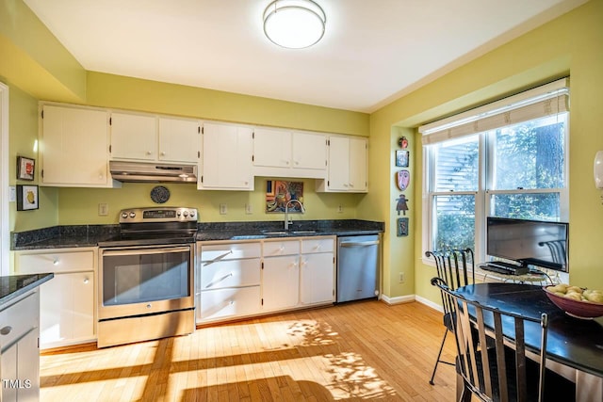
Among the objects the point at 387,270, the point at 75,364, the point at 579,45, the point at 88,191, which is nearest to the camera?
the point at 579,45

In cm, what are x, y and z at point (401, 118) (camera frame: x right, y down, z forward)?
(120, -99, 313)

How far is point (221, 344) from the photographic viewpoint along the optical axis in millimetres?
2406

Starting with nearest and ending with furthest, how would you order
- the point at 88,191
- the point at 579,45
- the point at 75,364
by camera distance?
1. the point at 579,45
2. the point at 75,364
3. the point at 88,191

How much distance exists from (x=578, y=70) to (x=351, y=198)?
2.66 meters

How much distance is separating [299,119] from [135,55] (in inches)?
70.5

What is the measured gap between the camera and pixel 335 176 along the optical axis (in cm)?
358

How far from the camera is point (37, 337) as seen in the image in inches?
55.6

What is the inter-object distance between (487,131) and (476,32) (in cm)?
99

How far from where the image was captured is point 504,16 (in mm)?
1758

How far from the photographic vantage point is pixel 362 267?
337 centimetres

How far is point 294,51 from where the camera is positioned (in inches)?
86.4

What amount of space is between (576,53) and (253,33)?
85.1 inches

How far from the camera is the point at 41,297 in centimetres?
218

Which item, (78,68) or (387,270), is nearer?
(78,68)

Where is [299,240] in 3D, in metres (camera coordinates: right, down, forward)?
(-0.03, 0.47, 3.08)

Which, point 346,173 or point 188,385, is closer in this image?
point 188,385

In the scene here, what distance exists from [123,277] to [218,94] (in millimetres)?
2108

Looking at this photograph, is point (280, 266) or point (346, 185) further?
point (346, 185)

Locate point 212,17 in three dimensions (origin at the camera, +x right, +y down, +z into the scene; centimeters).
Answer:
(-61, -127, 180)

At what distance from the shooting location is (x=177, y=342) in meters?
2.43

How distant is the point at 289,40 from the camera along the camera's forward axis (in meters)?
1.79

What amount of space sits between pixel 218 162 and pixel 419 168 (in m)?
2.55
